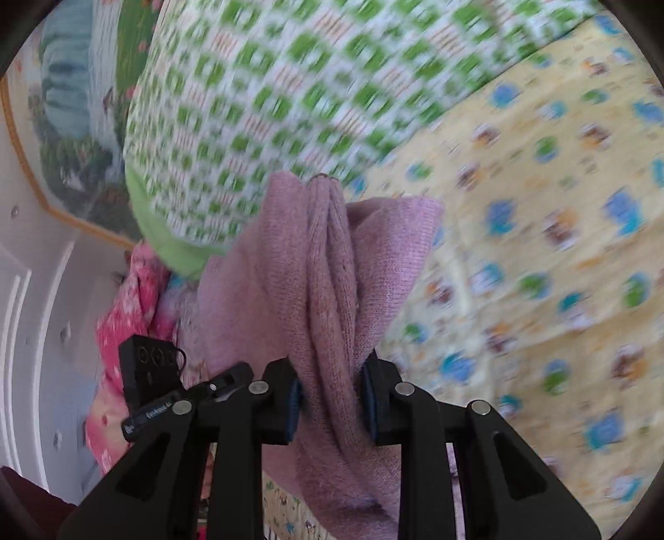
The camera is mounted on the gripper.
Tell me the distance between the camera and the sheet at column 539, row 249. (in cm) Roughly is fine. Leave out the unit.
15
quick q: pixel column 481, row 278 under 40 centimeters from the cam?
yep
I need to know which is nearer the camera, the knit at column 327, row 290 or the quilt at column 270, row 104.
knit
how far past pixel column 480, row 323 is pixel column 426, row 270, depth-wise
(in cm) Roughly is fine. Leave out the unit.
5
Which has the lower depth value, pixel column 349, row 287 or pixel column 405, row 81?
pixel column 349, row 287
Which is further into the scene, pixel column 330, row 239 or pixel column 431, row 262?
pixel column 431, row 262
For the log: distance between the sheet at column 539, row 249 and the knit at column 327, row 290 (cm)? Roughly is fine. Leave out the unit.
18
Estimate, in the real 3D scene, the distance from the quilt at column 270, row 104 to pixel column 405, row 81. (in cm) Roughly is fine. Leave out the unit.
16
